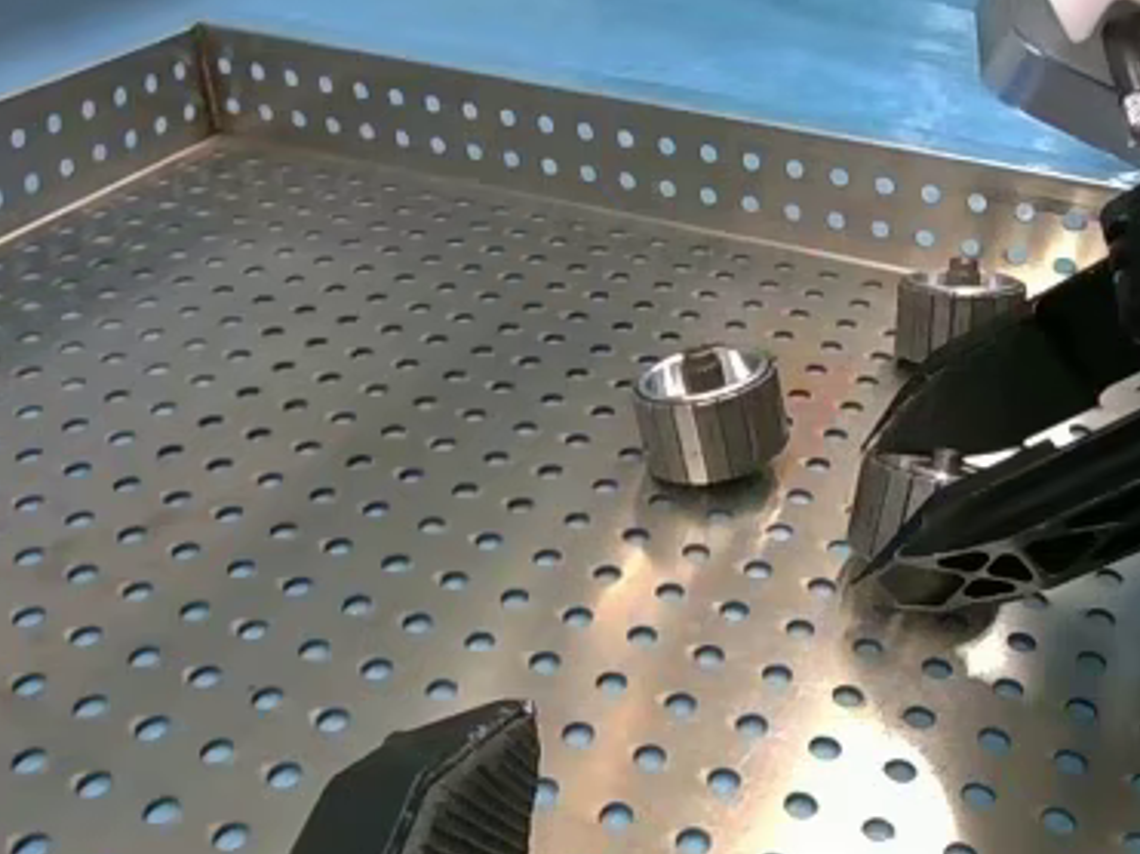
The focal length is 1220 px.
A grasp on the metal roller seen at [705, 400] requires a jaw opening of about 3 centimeters.
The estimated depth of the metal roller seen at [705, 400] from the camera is 28 centimeters.
